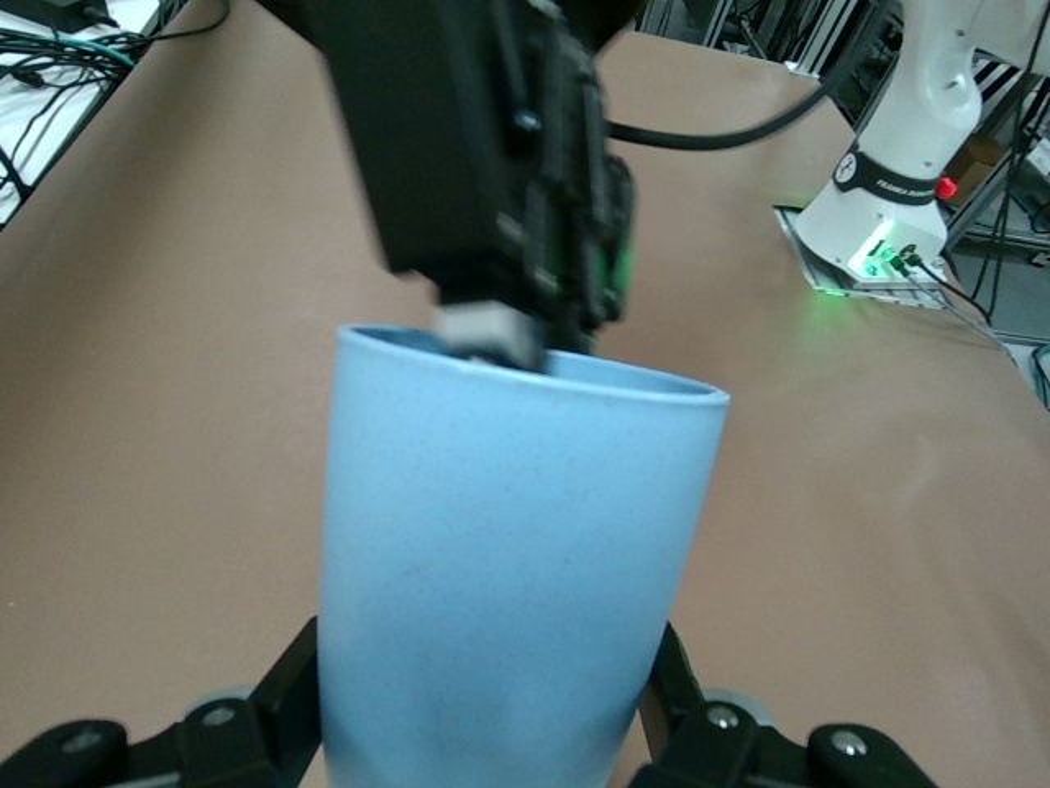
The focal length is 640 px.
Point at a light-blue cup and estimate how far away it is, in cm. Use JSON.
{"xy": [512, 513], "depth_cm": 10.5}
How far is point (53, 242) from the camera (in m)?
0.620
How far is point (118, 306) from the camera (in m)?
0.588
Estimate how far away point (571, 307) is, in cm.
17.0
